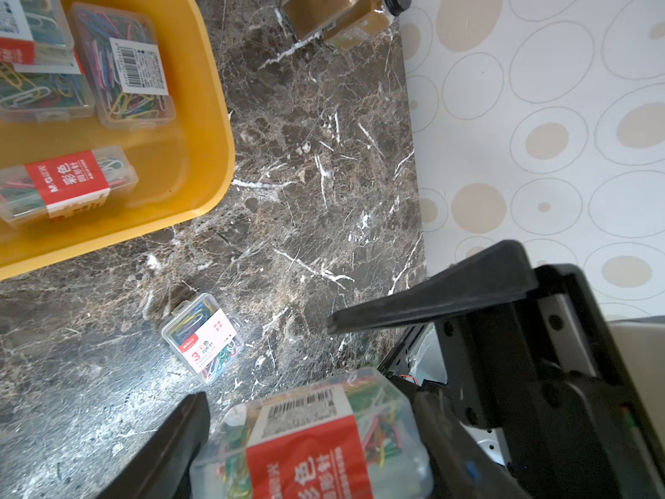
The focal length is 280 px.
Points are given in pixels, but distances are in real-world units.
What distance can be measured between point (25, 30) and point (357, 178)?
37.4cm

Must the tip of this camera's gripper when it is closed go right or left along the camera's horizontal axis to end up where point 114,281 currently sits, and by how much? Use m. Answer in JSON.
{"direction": "left", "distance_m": 0.167}

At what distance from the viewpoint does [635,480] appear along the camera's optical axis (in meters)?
0.10

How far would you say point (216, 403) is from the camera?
28.6cm

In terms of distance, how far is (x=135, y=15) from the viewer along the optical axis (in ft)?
0.61

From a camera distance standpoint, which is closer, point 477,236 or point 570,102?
point 570,102

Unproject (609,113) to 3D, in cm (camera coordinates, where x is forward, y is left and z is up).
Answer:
(46.5, -42.1, 19.5)

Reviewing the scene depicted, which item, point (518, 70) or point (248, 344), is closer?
point (248, 344)

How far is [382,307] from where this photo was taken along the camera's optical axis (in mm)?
110

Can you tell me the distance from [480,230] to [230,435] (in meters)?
0.67

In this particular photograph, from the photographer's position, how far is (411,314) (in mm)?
110

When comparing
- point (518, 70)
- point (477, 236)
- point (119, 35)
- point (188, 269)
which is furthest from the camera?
point (477, 236)

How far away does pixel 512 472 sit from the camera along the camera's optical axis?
132mm

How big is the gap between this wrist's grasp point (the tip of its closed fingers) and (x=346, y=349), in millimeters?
379

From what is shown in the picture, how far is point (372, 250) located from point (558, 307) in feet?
1.23

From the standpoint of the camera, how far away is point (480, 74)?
0.53m

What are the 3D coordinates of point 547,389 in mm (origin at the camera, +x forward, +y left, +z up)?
(113, -81, -50)

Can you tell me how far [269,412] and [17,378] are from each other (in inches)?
8.29

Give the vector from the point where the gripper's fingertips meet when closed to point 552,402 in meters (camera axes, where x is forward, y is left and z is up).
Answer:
(0.017, -0.090, -0.003)

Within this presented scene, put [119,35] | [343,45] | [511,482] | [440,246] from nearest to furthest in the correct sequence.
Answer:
[511,482]
[119,35]
[343,45]
[440,246]

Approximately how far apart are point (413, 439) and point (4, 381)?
0.26 m

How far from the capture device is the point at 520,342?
12.8 centimetres

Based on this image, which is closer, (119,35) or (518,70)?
(119,35)

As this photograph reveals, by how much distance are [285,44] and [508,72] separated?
0.41m

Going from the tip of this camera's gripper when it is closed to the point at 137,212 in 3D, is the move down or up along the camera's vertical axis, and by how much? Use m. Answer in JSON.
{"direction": "up", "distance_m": 0.078}

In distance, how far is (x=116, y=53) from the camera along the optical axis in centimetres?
17.9

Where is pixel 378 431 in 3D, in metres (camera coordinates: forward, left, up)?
(0.079, -0.012, -0.047)
